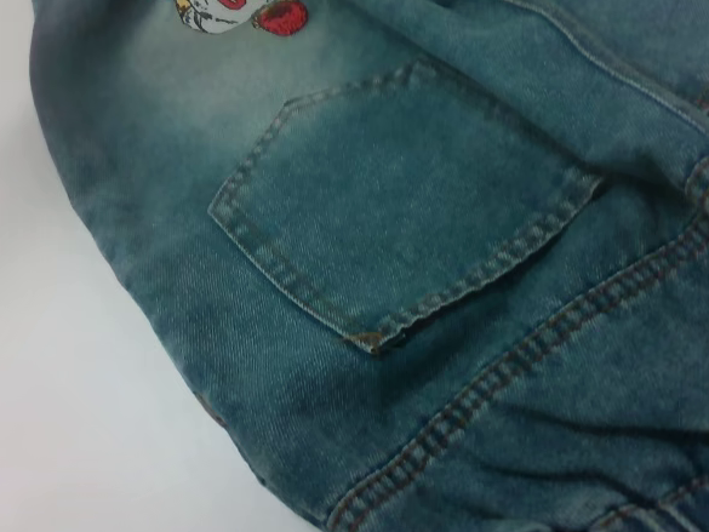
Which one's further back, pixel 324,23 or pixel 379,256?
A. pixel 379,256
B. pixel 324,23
B

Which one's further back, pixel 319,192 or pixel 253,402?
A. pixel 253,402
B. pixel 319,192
B

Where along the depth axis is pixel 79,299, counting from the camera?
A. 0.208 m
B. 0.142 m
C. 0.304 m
C

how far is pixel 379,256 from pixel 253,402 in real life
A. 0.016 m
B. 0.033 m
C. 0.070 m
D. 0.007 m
C

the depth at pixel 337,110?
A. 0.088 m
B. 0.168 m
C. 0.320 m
C

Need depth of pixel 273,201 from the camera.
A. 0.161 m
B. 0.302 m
B

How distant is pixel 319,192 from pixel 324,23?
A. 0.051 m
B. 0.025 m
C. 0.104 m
C

